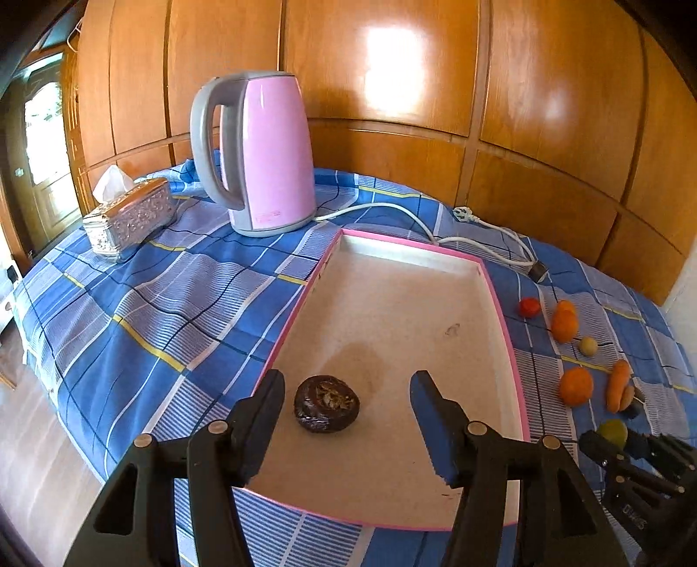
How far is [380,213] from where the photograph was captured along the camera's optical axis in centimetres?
44.2

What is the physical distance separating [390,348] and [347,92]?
1.532ft

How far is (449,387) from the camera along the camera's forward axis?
20.1 centimetres

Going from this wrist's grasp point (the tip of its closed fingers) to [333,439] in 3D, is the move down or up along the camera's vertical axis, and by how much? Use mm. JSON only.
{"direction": "down", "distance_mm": 57}

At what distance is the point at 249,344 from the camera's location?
22.5cm

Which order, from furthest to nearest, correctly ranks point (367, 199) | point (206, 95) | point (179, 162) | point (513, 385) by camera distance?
point (179, 162)
point (367, 199)
point (206, 95)
point (513, 385)

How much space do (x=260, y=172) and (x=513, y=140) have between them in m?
0.440

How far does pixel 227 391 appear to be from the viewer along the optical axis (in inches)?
7.33

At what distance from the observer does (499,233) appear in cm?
41.1

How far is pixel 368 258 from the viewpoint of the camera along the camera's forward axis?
330 millimetres

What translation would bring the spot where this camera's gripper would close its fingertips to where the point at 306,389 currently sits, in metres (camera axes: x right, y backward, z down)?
(-0.026, -0.037, 0.021)

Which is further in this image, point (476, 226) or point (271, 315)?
point (476, 226)

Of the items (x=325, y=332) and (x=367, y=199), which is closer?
(x=325, y=332)

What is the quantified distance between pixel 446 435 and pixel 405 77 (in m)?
0.528

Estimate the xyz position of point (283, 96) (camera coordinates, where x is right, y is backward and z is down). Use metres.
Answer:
(-0.082, -0.263, -0.268)

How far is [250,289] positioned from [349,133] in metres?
0.374

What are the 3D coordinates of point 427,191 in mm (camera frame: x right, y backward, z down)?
(160, -477, -221)

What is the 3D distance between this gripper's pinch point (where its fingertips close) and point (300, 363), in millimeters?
86

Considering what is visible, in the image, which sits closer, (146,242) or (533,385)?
(533,385)

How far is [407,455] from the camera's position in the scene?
0.157 meters

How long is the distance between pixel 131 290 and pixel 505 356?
426mm

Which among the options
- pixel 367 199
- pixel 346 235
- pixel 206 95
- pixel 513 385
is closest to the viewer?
pixel 513 385

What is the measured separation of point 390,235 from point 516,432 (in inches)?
11.21

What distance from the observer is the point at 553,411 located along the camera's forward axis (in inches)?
7.05

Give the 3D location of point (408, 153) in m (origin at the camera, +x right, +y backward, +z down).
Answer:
(0.118, -0.441, -0.285)

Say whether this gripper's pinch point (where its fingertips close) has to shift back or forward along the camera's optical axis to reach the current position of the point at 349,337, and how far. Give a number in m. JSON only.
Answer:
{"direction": "forward", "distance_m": 0.104}

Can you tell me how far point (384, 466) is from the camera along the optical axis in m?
0.152
